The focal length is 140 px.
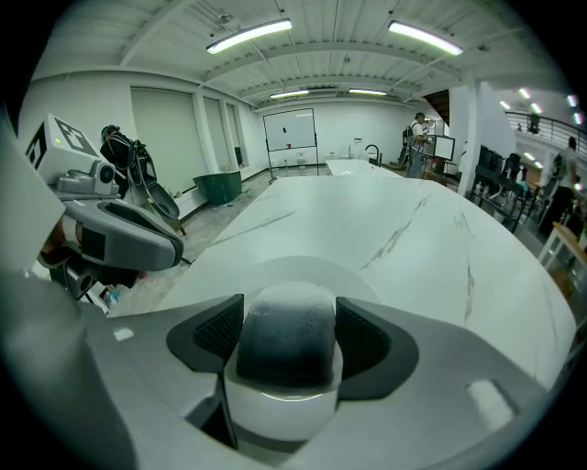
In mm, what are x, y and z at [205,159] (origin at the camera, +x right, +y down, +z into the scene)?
(-2096, -1754, 2846)

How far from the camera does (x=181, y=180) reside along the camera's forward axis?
2.339 metres

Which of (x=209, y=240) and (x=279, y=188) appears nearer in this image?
(x=279, y=188)

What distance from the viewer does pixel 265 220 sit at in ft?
0.870

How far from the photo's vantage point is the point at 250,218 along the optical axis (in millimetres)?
278

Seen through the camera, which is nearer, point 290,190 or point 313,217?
point 313,217

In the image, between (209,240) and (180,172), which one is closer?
(209,240)

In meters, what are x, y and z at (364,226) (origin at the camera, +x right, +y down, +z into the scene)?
(0.124, -0.008, 0.220)

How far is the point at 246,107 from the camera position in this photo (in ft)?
12.327

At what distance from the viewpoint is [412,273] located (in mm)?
131

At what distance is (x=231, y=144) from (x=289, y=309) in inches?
184.37

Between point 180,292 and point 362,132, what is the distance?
239.13 inches

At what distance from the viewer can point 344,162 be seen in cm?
221.1

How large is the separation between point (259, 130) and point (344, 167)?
4660 millimetres

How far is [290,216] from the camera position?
0.894ft

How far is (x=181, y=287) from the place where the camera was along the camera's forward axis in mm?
142

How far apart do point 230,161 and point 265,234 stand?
4529 mm

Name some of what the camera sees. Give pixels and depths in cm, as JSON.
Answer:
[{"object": "white marble tabletop", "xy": [413, 240], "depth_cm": 17.6}, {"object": "round white plate", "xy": [307, 269], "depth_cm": 15.8}]
